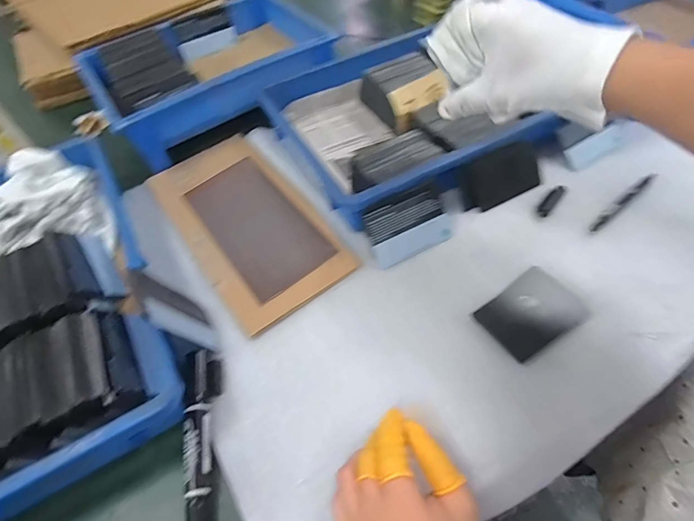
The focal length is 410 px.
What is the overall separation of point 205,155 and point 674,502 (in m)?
0.644

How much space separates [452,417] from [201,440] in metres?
0.195

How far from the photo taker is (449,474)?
26.5 cm

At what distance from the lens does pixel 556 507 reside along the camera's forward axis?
2.958 feet

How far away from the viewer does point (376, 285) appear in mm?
402

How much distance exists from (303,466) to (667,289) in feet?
1.168

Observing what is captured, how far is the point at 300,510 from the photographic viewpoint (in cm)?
29.1

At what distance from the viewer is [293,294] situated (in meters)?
0.397

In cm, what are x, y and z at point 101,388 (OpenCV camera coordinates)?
(-18.0, 9.3, 29.7)

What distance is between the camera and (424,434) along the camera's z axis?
10.94 inches

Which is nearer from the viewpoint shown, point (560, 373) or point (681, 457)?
point (560, 373)

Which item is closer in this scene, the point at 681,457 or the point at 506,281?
the point at 506,281

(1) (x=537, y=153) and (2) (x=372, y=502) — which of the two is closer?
(2) (x=372, y=502)

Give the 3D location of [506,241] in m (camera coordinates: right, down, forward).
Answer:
(0.160, -0.019, 0.411)

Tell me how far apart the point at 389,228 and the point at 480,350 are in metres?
0.142

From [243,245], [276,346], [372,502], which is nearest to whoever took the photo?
[372,502]

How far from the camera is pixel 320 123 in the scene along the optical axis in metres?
0.547

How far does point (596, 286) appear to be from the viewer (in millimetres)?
377

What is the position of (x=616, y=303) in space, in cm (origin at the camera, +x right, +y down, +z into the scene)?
(24.2, 3.9, 36.8)

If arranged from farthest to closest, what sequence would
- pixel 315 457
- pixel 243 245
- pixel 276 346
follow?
pixel 243 245, pixel 276 346, pixel 315 457

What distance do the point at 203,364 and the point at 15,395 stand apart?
0.432 feet

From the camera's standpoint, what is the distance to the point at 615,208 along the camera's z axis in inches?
16.39

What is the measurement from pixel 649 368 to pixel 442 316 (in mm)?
169
